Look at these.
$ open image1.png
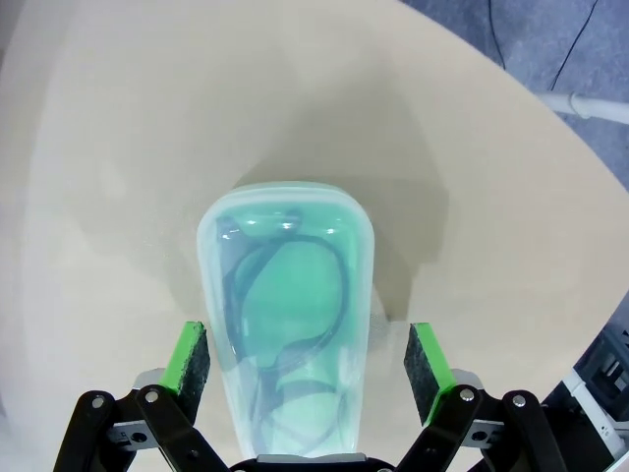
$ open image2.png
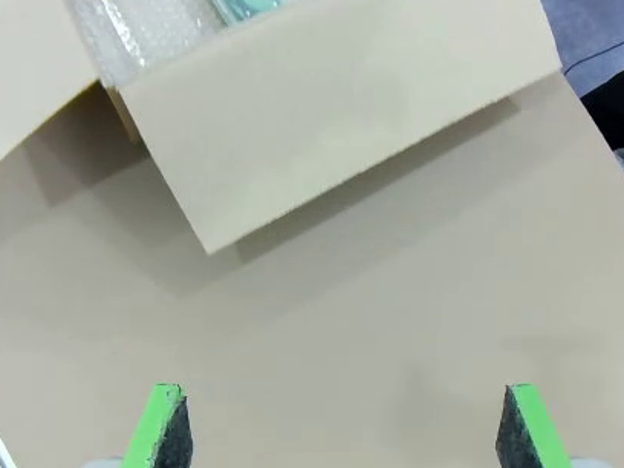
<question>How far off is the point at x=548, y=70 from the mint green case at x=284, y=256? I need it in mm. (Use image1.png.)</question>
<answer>1147</answer>
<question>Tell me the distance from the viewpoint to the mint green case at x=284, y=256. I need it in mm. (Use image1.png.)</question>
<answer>127</answer>
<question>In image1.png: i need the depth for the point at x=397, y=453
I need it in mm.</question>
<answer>207</answer>
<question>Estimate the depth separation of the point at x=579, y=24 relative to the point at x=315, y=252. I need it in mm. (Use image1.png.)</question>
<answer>633</answer>
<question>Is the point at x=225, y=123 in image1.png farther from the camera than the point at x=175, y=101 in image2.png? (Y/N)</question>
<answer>N</answer>
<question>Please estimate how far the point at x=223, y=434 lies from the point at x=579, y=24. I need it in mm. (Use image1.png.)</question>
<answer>1365</answer>
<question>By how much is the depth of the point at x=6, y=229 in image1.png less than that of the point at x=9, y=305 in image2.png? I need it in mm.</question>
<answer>260</answer>
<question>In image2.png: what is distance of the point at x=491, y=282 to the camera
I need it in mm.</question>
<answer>440</answer>
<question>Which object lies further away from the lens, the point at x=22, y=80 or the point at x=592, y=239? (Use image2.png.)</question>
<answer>point at x=592, y=239</answer>
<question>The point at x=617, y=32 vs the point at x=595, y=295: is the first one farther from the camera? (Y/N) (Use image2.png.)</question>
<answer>Y</answer>
